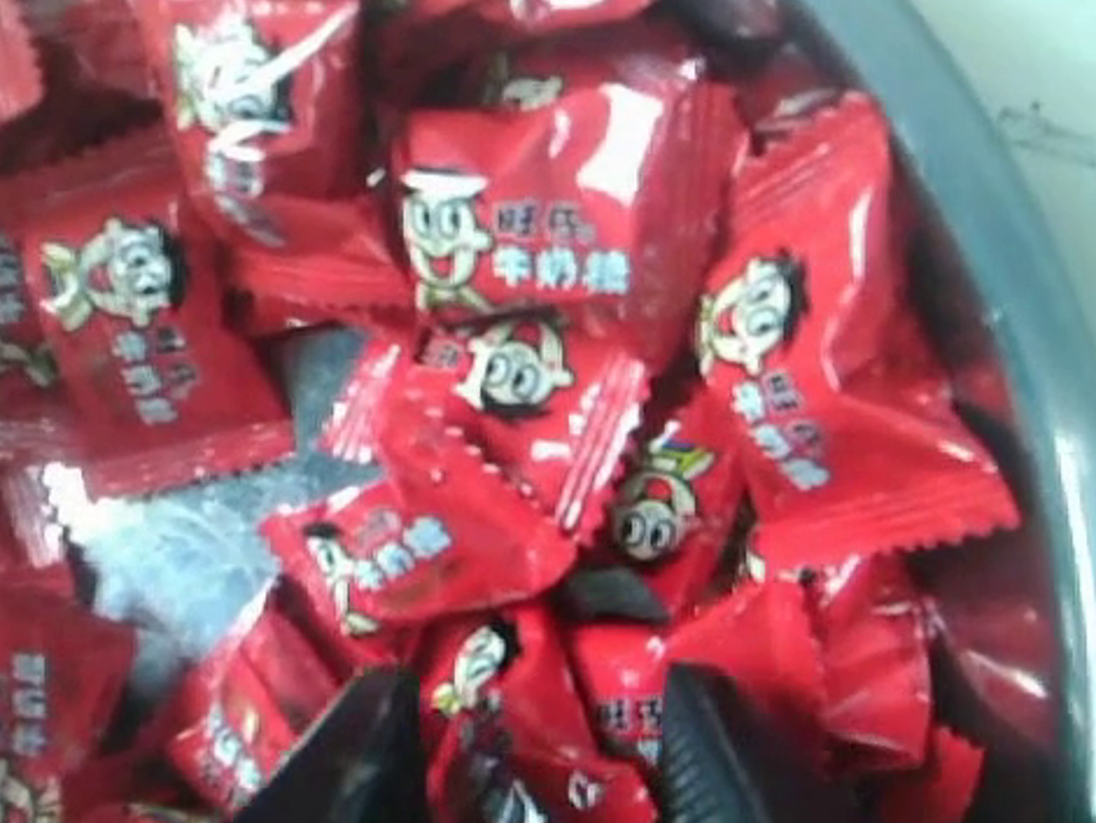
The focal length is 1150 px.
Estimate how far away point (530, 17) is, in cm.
11.9
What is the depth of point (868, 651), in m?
0.126
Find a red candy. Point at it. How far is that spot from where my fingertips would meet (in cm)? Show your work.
Where the fingertips would meet: at (541, 746), depth ≈ 12.0 cm
Red candy: at (863, 460), depth ≈ 11.4 cm
Forward = object depth − fingertip depth = 11.4 − 12.0 = -0.6 cm
Right of the fingertips ≈ 3.2 cm
Down from the fingertips ≈ -3.0 cm
Straight-line distance = √(forward² + right² + down²) = √((-0.6)² + 3.2² + (-3.0)²) = 4.4 cm
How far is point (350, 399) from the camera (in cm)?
15.2
